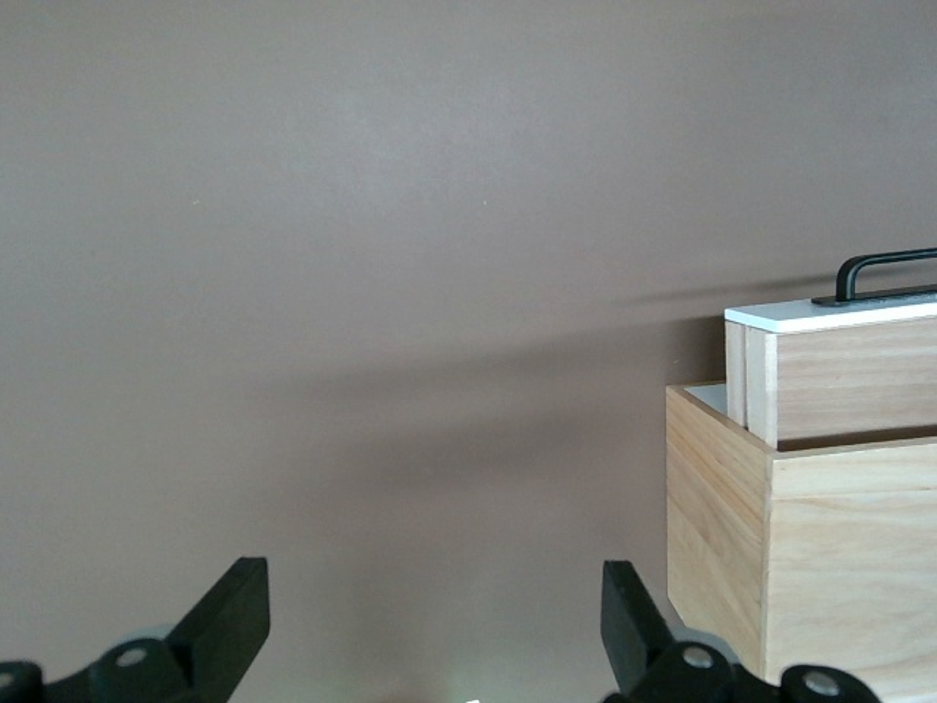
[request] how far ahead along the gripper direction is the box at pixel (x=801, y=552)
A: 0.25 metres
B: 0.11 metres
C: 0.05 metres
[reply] A: 0.25 metres
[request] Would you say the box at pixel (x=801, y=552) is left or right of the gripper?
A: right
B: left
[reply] A: right
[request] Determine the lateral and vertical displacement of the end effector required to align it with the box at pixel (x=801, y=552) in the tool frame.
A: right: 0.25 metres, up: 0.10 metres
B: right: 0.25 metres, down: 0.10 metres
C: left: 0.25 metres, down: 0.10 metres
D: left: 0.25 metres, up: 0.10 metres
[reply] B: right: 0.25 metres, down: 0.10 metres
